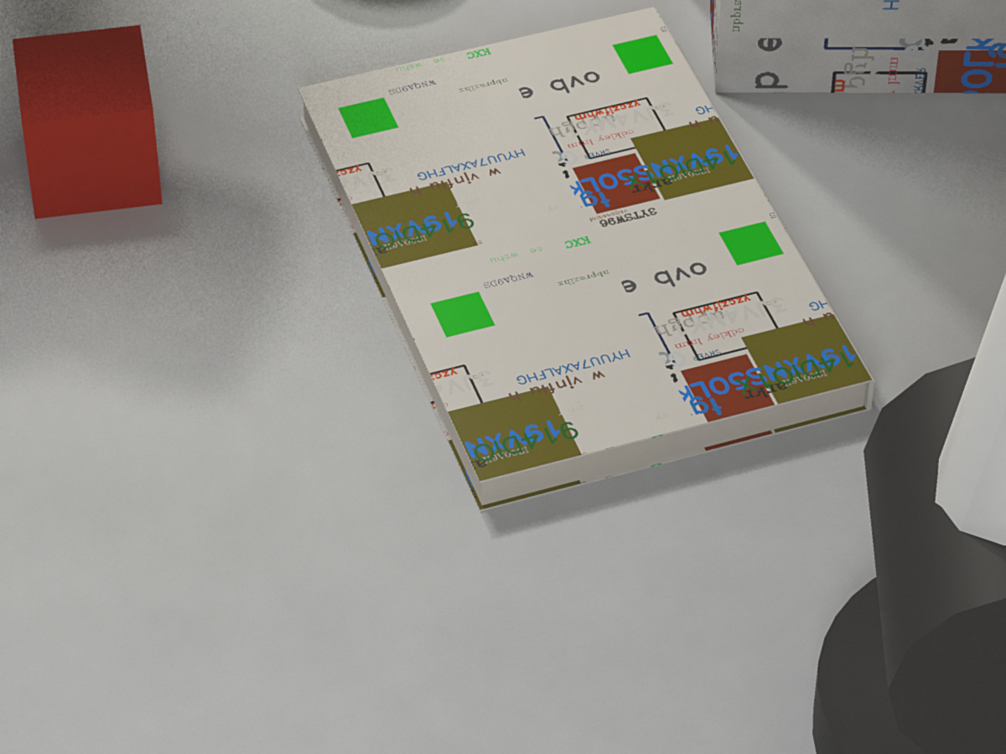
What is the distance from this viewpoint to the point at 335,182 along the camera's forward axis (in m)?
1.41

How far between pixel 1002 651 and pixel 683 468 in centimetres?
23.5

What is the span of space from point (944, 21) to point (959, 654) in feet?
1.33

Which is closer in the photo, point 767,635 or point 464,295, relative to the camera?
point 767,635

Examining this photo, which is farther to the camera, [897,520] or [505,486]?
[505,486]

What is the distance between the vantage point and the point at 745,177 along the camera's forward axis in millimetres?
1388

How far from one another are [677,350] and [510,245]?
0.286 ft

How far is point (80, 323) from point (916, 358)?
0.33 metres

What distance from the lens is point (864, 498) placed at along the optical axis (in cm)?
129.0

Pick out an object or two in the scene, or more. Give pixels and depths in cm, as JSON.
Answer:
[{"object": "cube", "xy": [87, 121], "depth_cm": 136.3}]

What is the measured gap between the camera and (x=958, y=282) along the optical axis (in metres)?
1.37

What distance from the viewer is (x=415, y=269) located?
1.35 meters

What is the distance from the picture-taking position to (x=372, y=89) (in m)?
1.43

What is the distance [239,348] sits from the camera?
1344mm

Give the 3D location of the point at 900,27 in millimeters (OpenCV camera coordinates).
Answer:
(166, -146, 1422)

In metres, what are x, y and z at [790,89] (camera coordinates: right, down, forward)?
(0.123, -0.123, 1.447)

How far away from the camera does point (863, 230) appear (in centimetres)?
139.1

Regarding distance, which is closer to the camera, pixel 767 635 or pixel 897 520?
pixel 897 520
